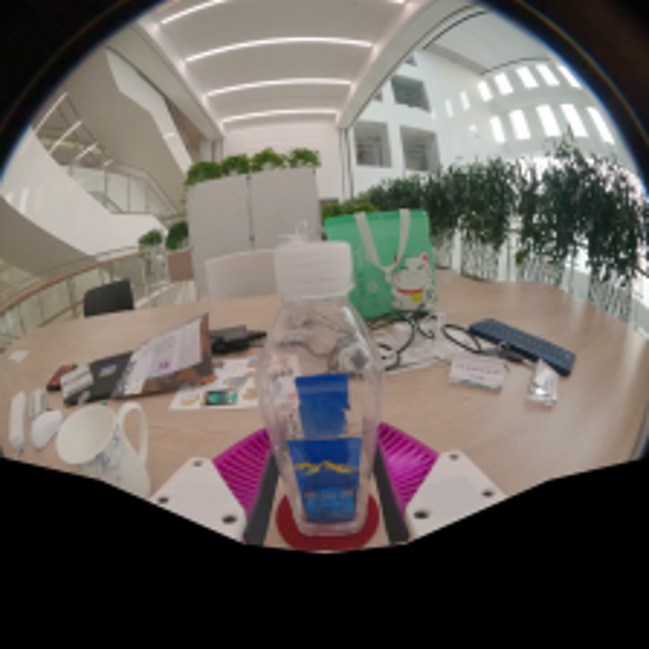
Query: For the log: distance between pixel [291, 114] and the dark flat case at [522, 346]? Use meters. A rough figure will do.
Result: 7.3 m
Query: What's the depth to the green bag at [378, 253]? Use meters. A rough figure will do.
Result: 0.5 m
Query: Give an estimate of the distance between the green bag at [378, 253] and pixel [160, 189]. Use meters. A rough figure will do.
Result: 6.4 m
